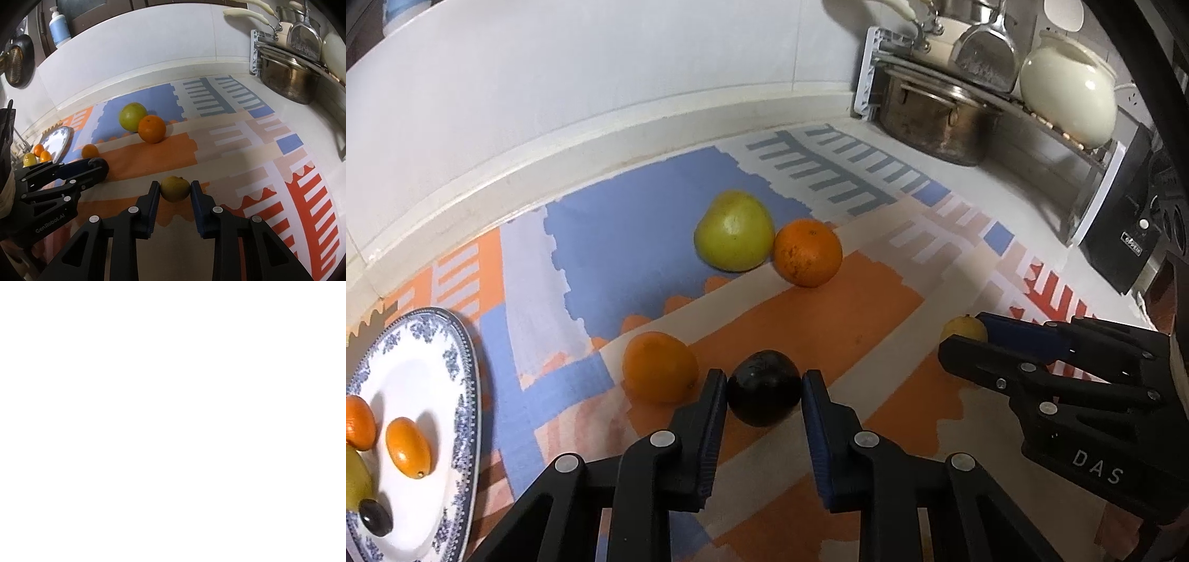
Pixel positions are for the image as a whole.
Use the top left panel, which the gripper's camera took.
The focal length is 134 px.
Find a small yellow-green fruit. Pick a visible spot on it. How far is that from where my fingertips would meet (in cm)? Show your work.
Where the fingertips would meet: at (176, 185), depth ≈ 12.9 cm
Small yellow-green fruit: at (175, 188), depth ≈ 11.0 cm
Forward = object depth - fingertip depth = 11.0 - 12.9 = -1.9 cm
Right of the fingertips ≈ -0.1 cm
Down from the fingertips ≈ -0.3 cm
Total distance = √(forward² + right² + down²) = √((-1.9)² + (-0.1)² + (-0.3)²) = 1.9 cm
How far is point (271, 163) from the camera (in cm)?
13.9
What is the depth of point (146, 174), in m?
0.160
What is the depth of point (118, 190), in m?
0.149
